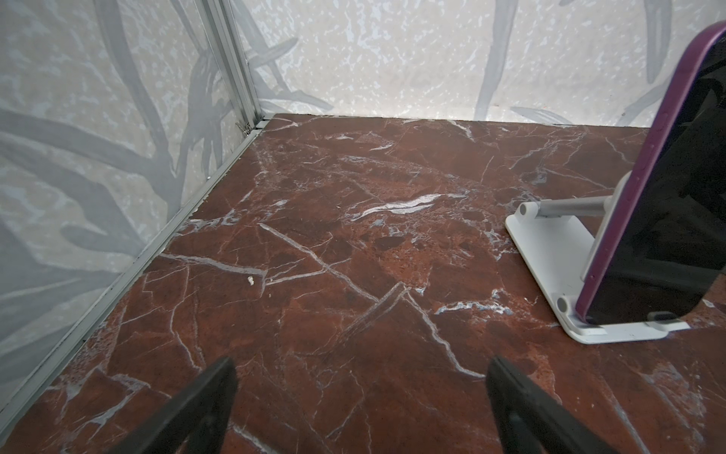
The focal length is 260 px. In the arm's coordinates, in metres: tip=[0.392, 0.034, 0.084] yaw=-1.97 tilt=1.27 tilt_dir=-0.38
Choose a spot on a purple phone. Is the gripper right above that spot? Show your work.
Purple phone: pixel (659, 260)
Going straight down, the gripper lands at: (366, 421)
Offset right in the image ≈ 0.164 m
Offset up in the image ≈ 0.054 m
Image right, in the arm's axes = (cos(yaw), sin(yaw)) = (cos(-1.97), sin(-1.97)) = (-0.389, -0.921)
Image up, in the arm's axes = (-sin(yaw), cos(yaw)) = (0.921, -0.389)
Move = offset right × image right + offset up × image up = 0.164 × (-0.389, -0.921) + 0.054 × (0.921, -0.389) = (-0.014, -0.172) m
Goal = tip + move = (0.392, 0.034) + (-0.014, -0.172) = (0.378, -0.138) m
Length of the move = √((-0.014)² + (-0.172)²) = 0.173 m
Lined up (within 0.02 m)? 0.173 ≥ 0.02, so no
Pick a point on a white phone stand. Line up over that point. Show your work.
White phone stand: pixel (556, 243)
Going straight down, the gripper lands at: (366, 421)
Offset right in the image ≈ 0.160 m
Offset up in the image ≈ 0.109 m
Image right, in the arm's axes = (cos(yaw), sin(yaw)) = (cos(-1.97), sin(-1.97)) = (-0.389, -0.921)
Image up, in the arm's axes = (-sin(yaw), cos(yaw)) = (0.921, -0.389)
Move = offset right × image right + offset up × image up = 0.160 × (-0.389, -0.921) + 0.109 × (0.921, -0.389) = (0.038, -0.190) m
Goal = tip + move = (0.392, 0.034) + (0.038, -0.190) = (0.430, -0.156) m
Length of the move = √(0.038² + (-0.190)²) = 0.194 m
Lined up already (within 0.02 m)? 0.194 ≥ 0.02, so no
